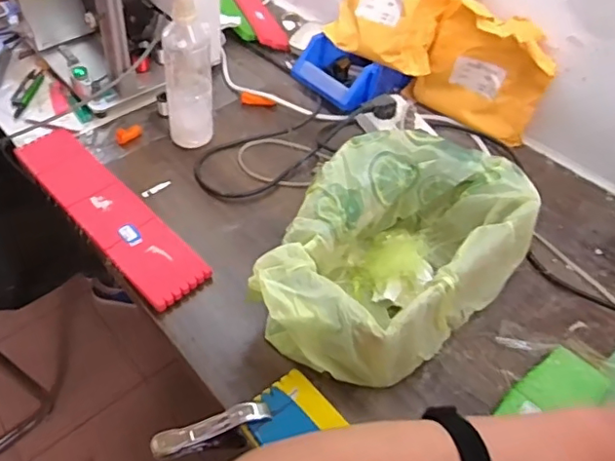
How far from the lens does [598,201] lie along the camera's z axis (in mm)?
775

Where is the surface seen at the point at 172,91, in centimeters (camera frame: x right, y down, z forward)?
(-18.6, -19.0, 72.3)

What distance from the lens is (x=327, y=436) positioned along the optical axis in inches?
15.19

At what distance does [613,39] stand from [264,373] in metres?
0.551

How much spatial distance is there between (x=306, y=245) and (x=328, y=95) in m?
0.344

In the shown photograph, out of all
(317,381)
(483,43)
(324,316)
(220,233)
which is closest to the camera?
(324,316)

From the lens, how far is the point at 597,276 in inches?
27.69

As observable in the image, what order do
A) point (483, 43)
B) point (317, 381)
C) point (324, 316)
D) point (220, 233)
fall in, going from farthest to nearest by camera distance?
point (483, 43) → point (220, 233) → point (317, 381) → point (324, 316)

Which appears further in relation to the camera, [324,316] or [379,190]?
[379,190]

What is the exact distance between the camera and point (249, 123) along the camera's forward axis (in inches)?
32.55

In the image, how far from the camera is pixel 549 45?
751mm

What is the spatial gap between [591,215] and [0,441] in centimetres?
116.0

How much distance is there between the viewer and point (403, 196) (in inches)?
25.41

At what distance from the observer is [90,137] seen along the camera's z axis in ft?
2.537

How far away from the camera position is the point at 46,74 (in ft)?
2.798

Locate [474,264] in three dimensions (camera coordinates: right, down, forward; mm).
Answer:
(158, 32, 581)

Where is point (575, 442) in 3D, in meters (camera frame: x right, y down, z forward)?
(0.173, 0.140, 0.408)

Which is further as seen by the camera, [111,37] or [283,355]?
[111,37]

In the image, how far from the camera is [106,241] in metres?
0.642

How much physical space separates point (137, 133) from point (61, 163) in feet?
0.403

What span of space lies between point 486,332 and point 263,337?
0.241 meters

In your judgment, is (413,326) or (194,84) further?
(194,84)

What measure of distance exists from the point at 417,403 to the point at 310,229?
7.87 inches
